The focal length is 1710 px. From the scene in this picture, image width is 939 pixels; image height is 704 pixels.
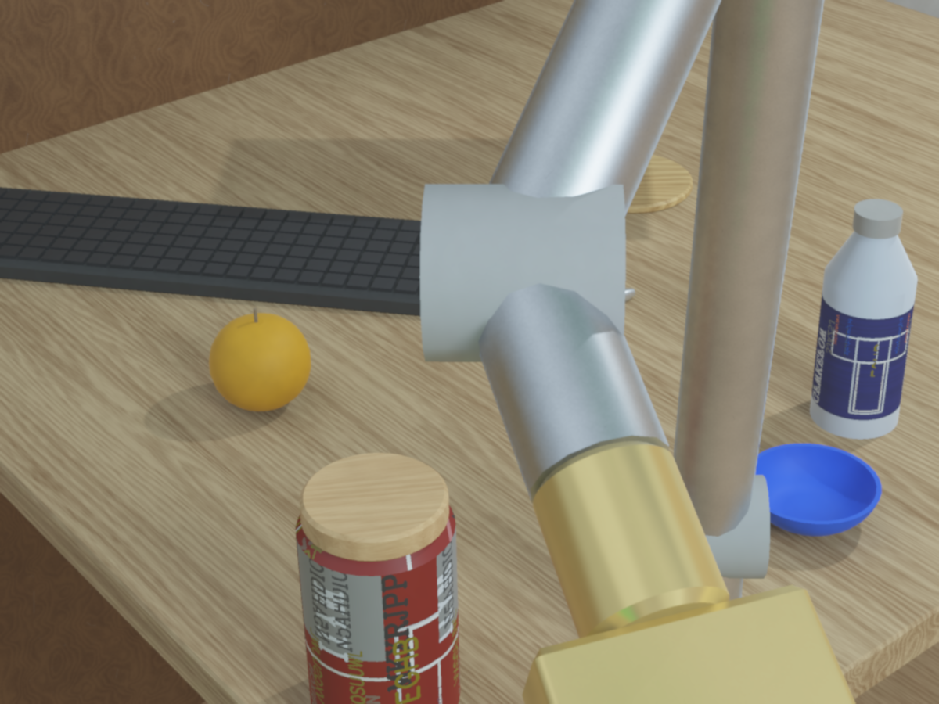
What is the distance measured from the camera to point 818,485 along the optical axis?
1080 mm

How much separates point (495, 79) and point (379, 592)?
0.92 m

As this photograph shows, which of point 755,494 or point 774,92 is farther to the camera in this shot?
point 755,494

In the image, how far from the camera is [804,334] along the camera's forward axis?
1.25m

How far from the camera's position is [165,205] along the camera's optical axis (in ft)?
4.61

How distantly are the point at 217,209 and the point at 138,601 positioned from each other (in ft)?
1.55

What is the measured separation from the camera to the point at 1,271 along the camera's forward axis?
133.4cm

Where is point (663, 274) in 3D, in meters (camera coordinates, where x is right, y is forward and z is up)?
(0.151, 1.327, 0.061)

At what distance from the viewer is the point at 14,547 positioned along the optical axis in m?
1.73

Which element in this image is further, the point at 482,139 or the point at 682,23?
the point at 482,139

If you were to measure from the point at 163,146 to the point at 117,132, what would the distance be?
57mm

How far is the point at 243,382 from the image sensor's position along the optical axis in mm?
1136

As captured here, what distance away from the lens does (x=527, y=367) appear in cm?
47.2

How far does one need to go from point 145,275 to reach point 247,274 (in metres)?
0.08

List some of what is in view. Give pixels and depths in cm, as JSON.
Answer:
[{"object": "keyboard", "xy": [211, 250], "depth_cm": 133.7}, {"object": "jar", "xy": [379, 583], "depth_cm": 83.3}]

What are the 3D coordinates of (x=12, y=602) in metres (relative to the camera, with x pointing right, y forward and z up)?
(-0.470, 1.754, -0.258)

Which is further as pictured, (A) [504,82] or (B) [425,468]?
(A) [504,82]

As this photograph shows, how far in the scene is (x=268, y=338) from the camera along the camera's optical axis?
3.737ft
